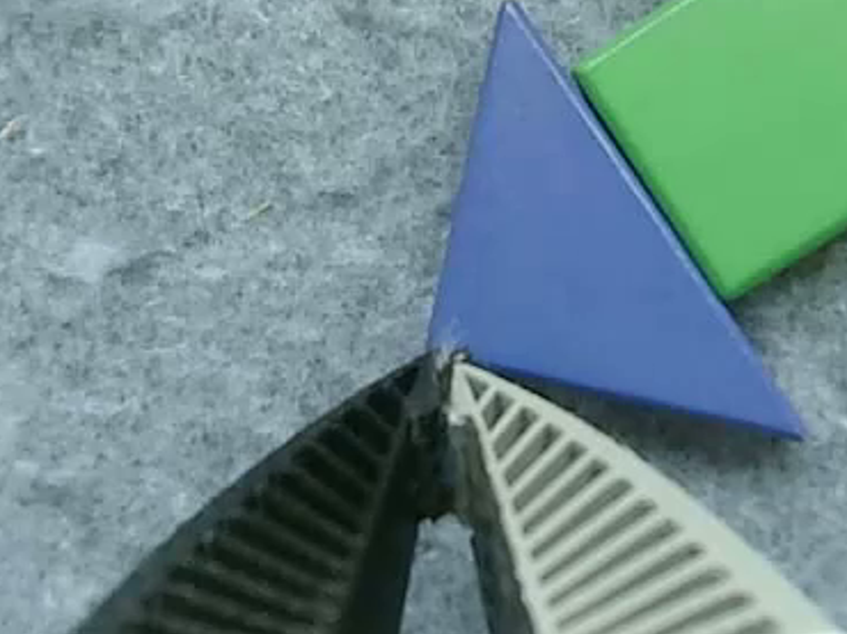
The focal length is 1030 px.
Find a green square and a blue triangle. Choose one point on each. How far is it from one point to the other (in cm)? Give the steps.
Green square: pixel (772, 106), depth ≈ 12.4 cm
Blue triangle: pixel (568, 287), depth ≈ 12.6 cm
Gap in the image plane ≈ 3.3 cm
Depth gap = 12.6 - 12.4 = 0.2 cm
Straight-line distance = sqrt(gap in the image plane^2 + depth gap^2) = sqrt(3.3^2 + 0.2^2) = 3.3 cm
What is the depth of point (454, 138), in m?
0.140
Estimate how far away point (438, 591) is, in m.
0.136
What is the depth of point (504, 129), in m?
0.129
